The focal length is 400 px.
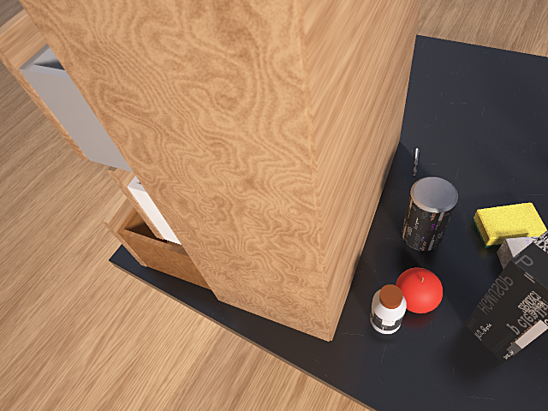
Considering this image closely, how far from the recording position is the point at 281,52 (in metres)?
0.208

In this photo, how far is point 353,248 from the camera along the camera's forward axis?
0.566m

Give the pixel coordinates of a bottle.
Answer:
(388, 309)

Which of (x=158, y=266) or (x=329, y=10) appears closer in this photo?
(x=329, y=10)

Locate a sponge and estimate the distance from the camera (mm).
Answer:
(508, 223), 640 mm

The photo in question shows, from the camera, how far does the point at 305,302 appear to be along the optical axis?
50.5 cm

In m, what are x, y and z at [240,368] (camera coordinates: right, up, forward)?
(-0.101, -0.488, 1.195)

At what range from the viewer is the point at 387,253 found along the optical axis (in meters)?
0.674

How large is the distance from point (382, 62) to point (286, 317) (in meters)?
0.371

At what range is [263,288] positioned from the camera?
1.732ft

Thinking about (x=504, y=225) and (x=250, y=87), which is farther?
(x=504, y=225)

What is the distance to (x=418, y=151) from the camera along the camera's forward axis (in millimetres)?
781

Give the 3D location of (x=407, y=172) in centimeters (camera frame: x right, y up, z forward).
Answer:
(25.5, 6.3, 76.5)

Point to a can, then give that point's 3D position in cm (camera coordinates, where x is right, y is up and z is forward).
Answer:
(428,212), at (22.3, -1.0, 57.5)

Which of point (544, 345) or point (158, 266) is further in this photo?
point (158, 266)

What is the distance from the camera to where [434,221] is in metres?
0.589

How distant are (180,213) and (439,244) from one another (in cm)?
44.4

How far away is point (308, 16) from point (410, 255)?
0.545 metres

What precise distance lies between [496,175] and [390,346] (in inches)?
14.97

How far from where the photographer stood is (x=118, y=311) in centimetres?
136.1
